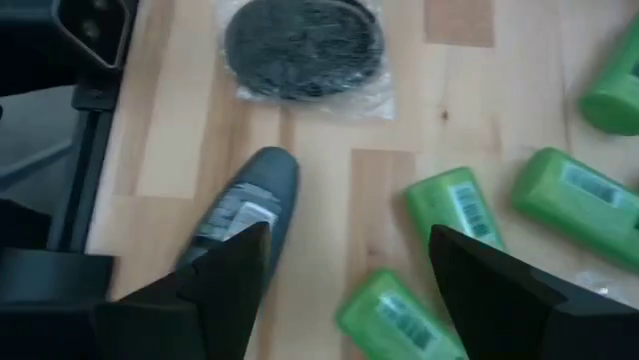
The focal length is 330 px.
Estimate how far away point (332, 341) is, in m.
0.169
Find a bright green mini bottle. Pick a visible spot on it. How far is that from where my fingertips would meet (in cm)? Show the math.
Where the fingertips would meet: pixel (350, 237), depth ≈ 10.9 cm
Bright green mini bottle: pixel (444, 198), depth ≈ 16.0 cm
Ahead = object depth - fingertip depth = 16.0 - 10.9 = 5.1 cm
Right of the fingertips ≈ 5.1 cm
Down from the fingertips ≈ -1.1 cm
Straight-line distance = √(ahead² + right² + down²) = √(5.1² + 5.1² + (-1.1)²) = 7.3 cm
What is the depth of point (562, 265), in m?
0.180
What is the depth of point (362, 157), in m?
0.189
